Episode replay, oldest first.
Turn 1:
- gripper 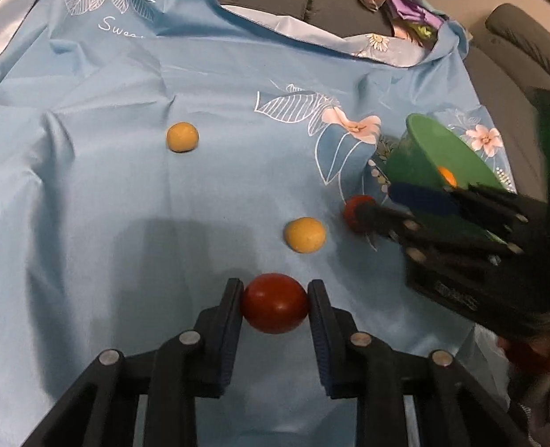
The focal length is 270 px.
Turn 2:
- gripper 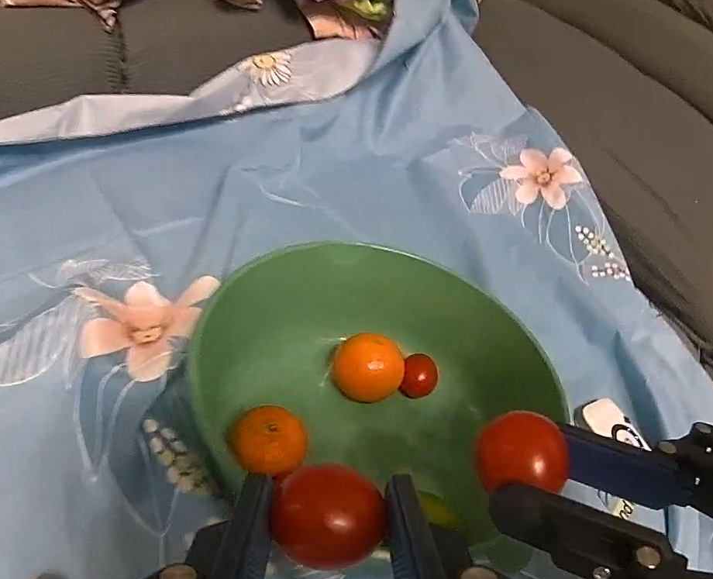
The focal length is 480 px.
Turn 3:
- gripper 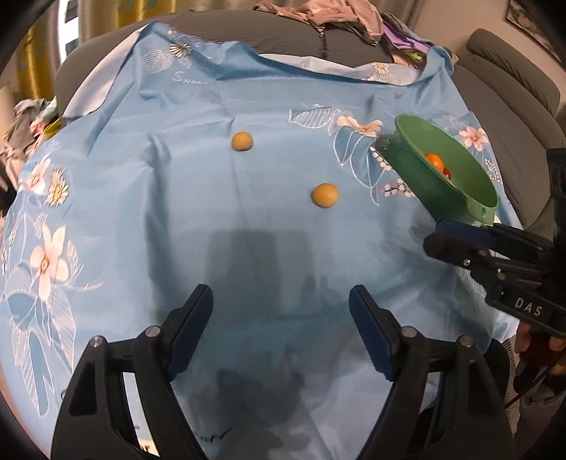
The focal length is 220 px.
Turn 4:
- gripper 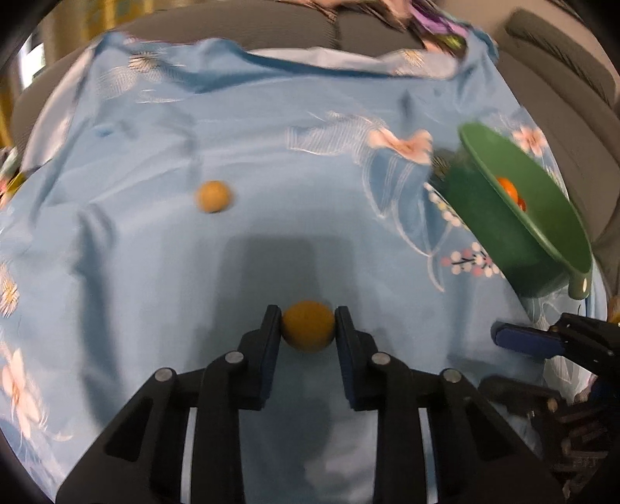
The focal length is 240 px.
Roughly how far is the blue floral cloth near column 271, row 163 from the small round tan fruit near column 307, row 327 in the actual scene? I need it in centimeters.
14.1 cm.

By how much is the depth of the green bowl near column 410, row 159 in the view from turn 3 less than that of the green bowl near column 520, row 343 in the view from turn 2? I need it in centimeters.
6.8 cm.

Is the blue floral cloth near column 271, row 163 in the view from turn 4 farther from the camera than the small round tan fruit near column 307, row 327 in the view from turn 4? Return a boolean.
True

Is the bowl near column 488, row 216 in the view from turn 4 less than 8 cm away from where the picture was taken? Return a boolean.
False

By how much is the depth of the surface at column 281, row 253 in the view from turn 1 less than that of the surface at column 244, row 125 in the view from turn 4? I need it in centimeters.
4.5 cm.

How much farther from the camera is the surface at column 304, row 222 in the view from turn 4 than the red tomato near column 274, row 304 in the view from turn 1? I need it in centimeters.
7.2 cm.

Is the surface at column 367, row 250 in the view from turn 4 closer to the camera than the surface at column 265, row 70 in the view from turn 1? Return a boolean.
True

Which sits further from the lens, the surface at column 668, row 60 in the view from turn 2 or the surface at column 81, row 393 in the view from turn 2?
The surface at column 668, row 60 in the view from turn 2.

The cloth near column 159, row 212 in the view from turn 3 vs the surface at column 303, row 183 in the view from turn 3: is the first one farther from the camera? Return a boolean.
False

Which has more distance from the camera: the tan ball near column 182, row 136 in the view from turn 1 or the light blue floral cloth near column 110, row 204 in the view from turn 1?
The tan ball.

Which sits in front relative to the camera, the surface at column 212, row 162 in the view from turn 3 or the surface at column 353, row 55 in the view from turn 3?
The surface at column 212, row 162 in the view from turn 3.

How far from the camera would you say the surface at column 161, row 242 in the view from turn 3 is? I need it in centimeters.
16.2 cm.

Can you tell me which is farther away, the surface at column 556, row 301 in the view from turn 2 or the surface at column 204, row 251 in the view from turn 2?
The surface at column 556, row 301 in the view from turn 2.

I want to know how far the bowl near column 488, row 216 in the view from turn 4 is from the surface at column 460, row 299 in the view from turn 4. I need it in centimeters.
6.4 cm.

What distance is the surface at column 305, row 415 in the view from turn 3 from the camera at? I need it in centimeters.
11.2 cm.

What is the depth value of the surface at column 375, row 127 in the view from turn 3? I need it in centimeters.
30.1 cm.

